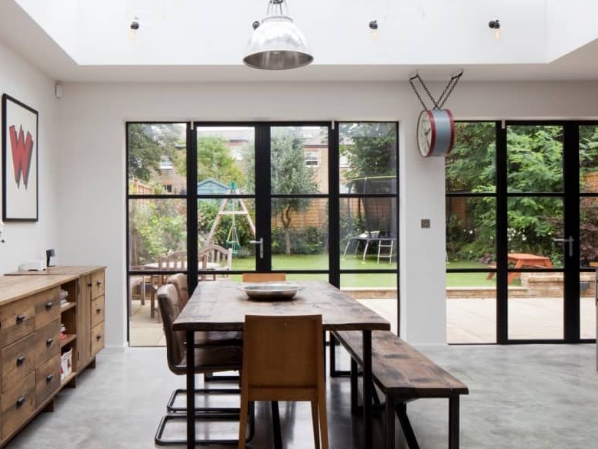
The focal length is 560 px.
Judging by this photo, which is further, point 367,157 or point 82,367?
point 367,157

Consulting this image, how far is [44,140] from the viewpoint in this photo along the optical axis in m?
5.38

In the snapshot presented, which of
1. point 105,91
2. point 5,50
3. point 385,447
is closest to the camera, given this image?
point 385,447

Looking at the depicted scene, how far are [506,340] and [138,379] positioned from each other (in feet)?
12.5

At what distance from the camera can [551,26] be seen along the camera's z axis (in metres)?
5.11

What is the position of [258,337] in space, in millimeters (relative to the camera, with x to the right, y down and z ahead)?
(-205, 570, 2859)

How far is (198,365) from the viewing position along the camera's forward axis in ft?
11.2

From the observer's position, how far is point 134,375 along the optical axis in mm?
4889

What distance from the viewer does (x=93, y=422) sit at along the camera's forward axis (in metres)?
3.78

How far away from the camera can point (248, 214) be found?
6.02 meters

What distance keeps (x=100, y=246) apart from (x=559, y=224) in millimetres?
4890

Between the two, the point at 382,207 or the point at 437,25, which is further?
the point at 382,207

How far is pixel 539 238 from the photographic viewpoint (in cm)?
610

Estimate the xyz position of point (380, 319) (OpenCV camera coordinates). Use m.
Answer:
(0.45, 0.52, 3.10)

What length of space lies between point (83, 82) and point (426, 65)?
3.49m

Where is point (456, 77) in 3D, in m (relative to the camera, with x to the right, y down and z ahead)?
(1.61, -1.50, 5.67)

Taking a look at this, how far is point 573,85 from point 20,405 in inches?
229

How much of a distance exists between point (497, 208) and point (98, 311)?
4201 mm

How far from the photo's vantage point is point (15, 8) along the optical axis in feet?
12.5

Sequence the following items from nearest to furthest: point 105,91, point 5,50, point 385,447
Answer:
point 385,447, point 5,50, point 105,91

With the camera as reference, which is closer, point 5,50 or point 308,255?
point 5,50

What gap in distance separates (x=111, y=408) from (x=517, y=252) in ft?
14.3

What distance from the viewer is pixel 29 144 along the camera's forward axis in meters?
4.96
